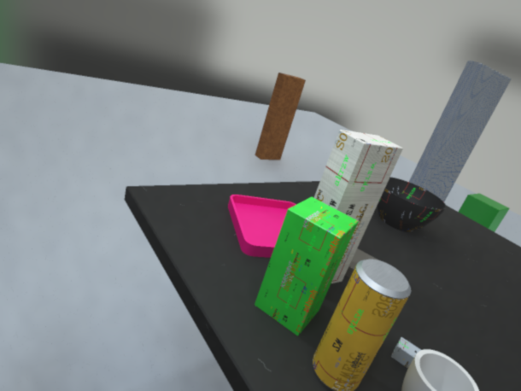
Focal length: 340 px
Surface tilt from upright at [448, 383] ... 6 deg
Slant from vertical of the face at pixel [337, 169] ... 0 deg
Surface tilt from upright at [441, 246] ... 90 deg
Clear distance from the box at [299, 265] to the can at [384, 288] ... 28 millimeters
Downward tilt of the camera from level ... 24 deg
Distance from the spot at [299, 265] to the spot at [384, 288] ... 106 millimeters
